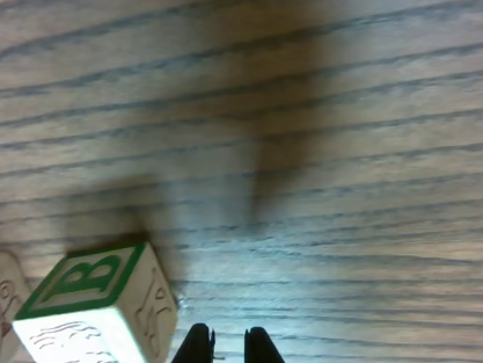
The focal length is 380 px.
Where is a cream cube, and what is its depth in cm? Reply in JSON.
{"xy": [95, 322], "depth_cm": 9.4}
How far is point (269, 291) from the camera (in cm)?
12.3
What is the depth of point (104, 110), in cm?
9.8
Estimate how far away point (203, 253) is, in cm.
11.7
